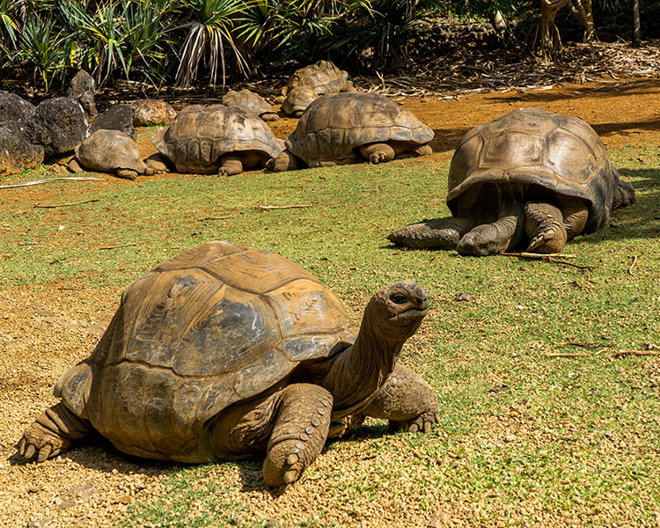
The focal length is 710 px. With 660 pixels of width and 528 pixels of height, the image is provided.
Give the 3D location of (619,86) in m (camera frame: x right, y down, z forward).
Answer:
(5.49, -3.35, 13.45)

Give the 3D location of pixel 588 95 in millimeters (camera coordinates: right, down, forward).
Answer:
(4724, -3083, 13000)

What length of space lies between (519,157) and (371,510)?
3.54 metres

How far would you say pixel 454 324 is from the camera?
3885 millimetres

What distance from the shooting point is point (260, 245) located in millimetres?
5785

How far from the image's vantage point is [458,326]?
3.84 m

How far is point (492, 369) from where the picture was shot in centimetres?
324

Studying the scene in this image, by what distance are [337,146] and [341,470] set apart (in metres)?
7.52

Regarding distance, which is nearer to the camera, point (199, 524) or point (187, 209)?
point (199, 524)

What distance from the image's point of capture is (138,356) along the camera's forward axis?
2650 mm

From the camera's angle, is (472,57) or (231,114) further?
(472,57)

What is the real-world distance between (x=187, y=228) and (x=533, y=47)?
38.9 ft

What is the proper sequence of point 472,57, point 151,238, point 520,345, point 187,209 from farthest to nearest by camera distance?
point 472,57 → point 187,209 → point 151,238 → point 520,345

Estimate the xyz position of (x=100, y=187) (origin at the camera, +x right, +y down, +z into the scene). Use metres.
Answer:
(-2.96, -0.99, 9.18)

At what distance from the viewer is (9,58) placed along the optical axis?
15.3 m

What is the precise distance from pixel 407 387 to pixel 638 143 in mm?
7542

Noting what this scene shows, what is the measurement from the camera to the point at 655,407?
2711mm

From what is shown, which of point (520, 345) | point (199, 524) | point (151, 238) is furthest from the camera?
point (151, 238)

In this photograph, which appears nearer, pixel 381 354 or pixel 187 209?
pixel 381 354

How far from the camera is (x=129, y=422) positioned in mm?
2631

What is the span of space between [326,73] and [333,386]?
41.7ft

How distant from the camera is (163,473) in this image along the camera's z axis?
2.61 metres

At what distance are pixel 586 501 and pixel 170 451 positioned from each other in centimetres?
144
